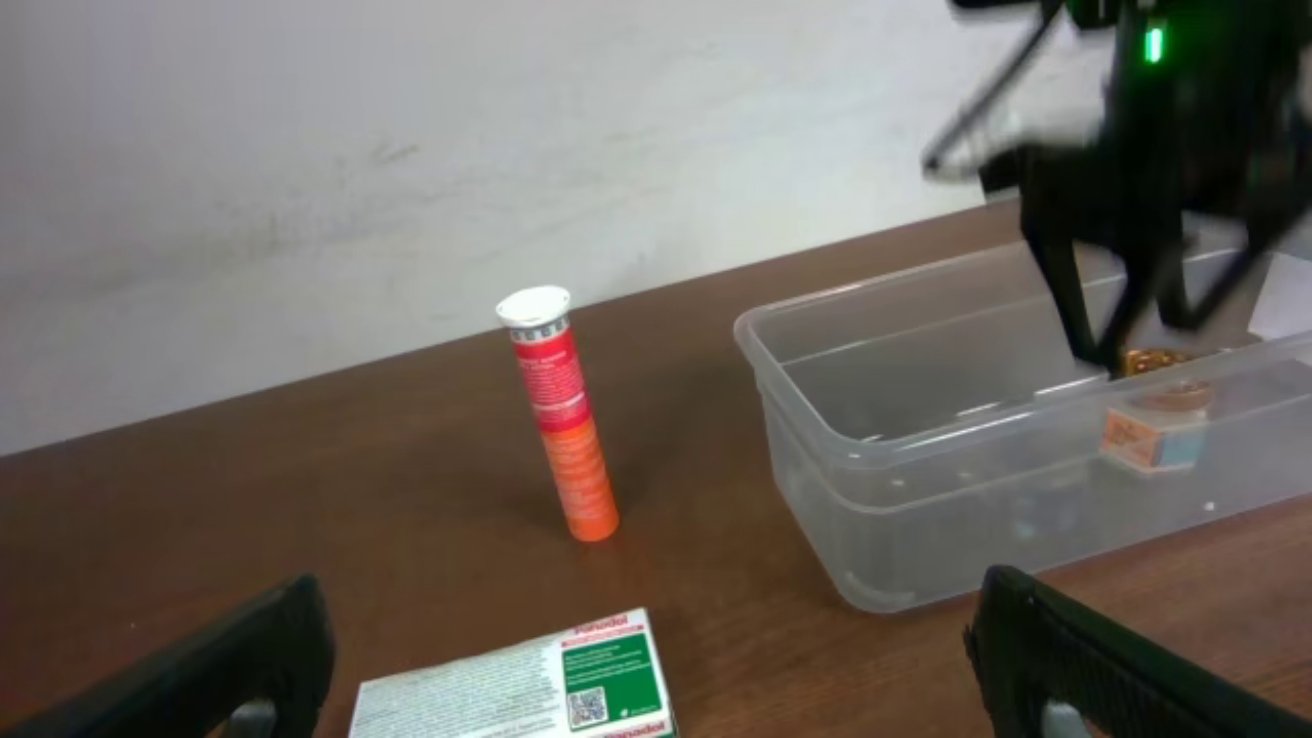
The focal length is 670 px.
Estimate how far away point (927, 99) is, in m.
0.634
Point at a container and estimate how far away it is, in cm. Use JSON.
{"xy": [935, 406], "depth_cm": 39.1}
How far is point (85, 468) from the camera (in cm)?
53.5
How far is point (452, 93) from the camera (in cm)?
54.0
